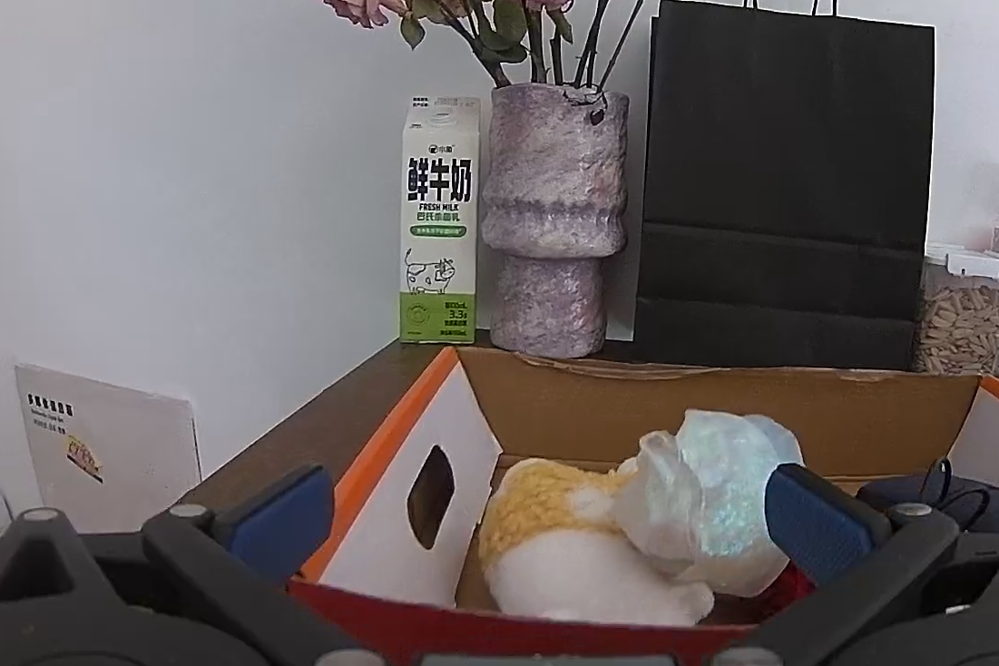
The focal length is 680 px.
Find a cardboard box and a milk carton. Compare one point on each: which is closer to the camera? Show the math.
Cardboard box: at (402, 582), depth ≈ 21.3 cm
Milk carton: at (443, 127), depth ≈ 60.2 cm
Comparison: 21.3 < 60.2
Answer: cardboard box
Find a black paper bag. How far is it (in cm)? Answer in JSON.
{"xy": [790, 131], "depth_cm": 54.3}
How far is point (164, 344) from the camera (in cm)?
81.2
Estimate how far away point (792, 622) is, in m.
0.066
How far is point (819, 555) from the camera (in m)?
0.110
